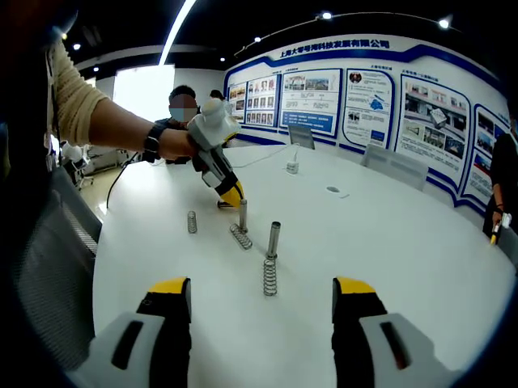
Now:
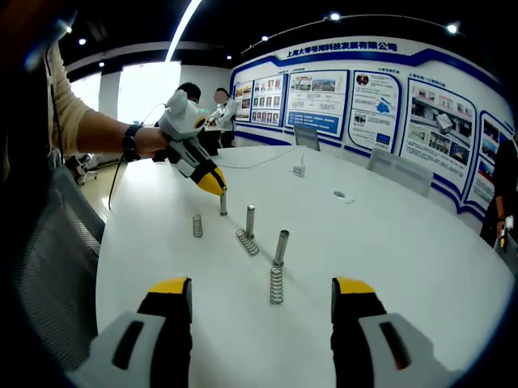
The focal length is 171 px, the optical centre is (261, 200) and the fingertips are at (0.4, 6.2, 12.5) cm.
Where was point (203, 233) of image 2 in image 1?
[197, 229]
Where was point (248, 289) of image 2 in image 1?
[242, 284]
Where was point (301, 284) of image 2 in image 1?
[295, 275]
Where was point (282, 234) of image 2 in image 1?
[274, 226]
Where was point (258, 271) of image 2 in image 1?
[252, 264]
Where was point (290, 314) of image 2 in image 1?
[284, 306]
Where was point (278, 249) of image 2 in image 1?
[271, 241]
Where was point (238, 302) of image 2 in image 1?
[232, 295]
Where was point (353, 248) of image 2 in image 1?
[347, 241]
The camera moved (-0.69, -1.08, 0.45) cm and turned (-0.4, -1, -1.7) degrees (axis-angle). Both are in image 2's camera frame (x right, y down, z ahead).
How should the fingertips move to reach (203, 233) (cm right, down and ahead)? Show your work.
In image 1: (197, 229)
Lens distortion: small
Without the rotation = (197, 229) rotated by (0.4, 1, 1.7) degrees = (200, 226)
Shift in y = 226 - 233 = -7 px, too small to triangulate
Depth ~ 27.3 cm
Right of the camera ~ -9.9 cm
Down from the camera ~ 5.7 cm
From the fingertips = (right, down, depth) - fingertips = (-9.9, 5.7, 27.3) - (0.4, 6.2, 12.5) = (-10.3, -0.5, 14.8) cm
Between the fingers? no
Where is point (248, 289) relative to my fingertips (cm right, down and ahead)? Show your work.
In image 1: (242, 284)
Lens distortion: small
Without the rotation = (242, 284) rotated by (0.4, 1, 1.7) degrees = (243, 282)
Shift in y = 282 - 289 = -7 px, too small to triangulate
Depth ~ 18.6 cm
Right of the camera ~ -1.7 cm
Down from the camera ~ 10.9 cm
From the fingertips = (right, down, depth) - fingertips = (-1.7, 10.9, 18.6) - (0.4, 6.2, 12.5) = (-2.1, 4.7, 6.1) cm
Between the fingers? no
